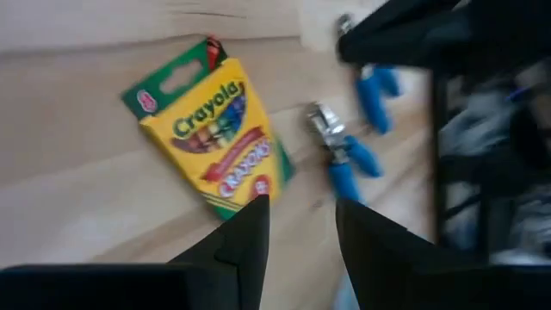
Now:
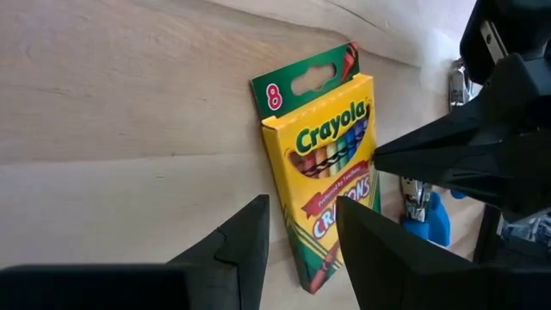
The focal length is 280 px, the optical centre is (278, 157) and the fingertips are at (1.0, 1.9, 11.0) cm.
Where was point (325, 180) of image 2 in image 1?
[217, 152]
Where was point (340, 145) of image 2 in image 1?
[222, 121]
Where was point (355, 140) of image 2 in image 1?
[237, 114]
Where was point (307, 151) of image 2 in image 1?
[188, 134]
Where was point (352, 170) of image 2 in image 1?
[244, 137]
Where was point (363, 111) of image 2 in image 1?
[236, 88]
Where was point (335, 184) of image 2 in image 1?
[229, 153]
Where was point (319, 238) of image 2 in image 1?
[229, 197]
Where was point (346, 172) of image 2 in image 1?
[238, 141]
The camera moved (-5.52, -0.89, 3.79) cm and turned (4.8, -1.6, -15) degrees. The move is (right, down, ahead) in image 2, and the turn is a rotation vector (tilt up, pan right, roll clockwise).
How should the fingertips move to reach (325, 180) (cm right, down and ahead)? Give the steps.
In image 1: (217, 152)
Lens distortion: small
With the camera's turn undone = (217, 152) rotated by (-4.8, 1.6, 15) degrees = (225, 161)
Shift in x = 225 - 325 = -100 px
Pixels from centre = 225 - 278 = -53 px
Depth = (focal length * move right - pixels from centre * move ahead) / shift = (280 * (-5.52) - (-53) * 3.79) / (-100) = (-1545.6 - (-200.87)) / (-100) = -1344.73 / (-100) = 13.4 cm
Right of the camera = (x - centre x) * depth / focal length = (325 - 278) * 13.4 / 280 = 2.2 cm
Down from the camera = (y - centre y) * depth / focal length = (180 - 157) * 13.4 / 280 = 1.1 cm
Offset = (right, down, depth) - fingertips = (2.2, 1.1, 13.4) - (1.0, 1.9, 11.0) = (1.2, -0.8, 2.4) cm
Would the fingertips close on that exact spot? no
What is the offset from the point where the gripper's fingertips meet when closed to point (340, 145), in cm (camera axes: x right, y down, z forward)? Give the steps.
In image 1: (222, 121)
Lens distortion: small
With the camera's turn undone = (222, 121) rotated by (-4.8, 1.6, 15) degrees = (238, 132)
Shift in x = 238 - 340 = -102 px
Pixels from centre = 238 - 278 = -40 px
Depth = (focal length * move right - pixels from centre * move ahead) / shift = (280 * (-5.52) - (-40) * 3.79) / (-102) = (-1545.6 - (-151.6)) / (-102) = -1394 / (-102) = 13.7 cm
Right of the camera = (x - centre x) * depth / focal length = (340 - 278) * 13.7 / 280 = 3.0 cm
Down from the camera = (y - centre y) * depth / focal length = (145 - 157) * 13.7 / 280 = -0.6 cm
Offset = (right, down, depth) - fingertips = (3.0, -0.6, 13.7) - (1.0, 1.9, 11.0) = (2.0, -2.5, 2.7) cm
Would the fingertips close on that exact spot? no
